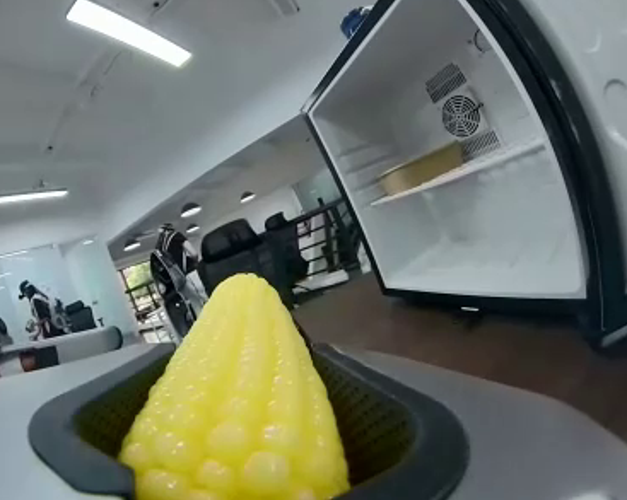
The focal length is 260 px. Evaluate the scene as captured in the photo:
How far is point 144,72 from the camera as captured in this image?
198.3cm

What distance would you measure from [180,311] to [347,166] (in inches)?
87.50

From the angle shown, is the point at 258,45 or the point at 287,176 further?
the point at 287,176

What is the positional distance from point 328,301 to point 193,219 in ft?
15.10

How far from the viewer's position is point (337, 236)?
10.786 ft

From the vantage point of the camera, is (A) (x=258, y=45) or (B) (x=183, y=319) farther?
(A) (x=258, y=45)

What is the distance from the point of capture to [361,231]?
1.880 feet

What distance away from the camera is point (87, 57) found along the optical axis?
1370 millimetres

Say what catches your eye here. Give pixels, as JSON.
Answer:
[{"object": "corn", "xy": [234, 453]}]

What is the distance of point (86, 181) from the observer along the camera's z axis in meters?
3.48

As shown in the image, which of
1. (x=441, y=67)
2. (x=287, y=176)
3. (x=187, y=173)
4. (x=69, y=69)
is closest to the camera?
(x=441, y=67)

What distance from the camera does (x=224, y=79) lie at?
2820 mm

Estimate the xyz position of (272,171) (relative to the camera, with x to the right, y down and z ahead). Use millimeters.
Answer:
(-697, -1396, 4407)

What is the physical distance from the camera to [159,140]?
320.7 centimetres

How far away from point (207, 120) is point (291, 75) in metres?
1.31

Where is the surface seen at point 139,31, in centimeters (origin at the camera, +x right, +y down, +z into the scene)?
(-122.6, -165.6, 121.9)

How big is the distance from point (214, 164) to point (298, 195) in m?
1.83

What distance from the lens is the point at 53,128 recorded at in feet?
6.15
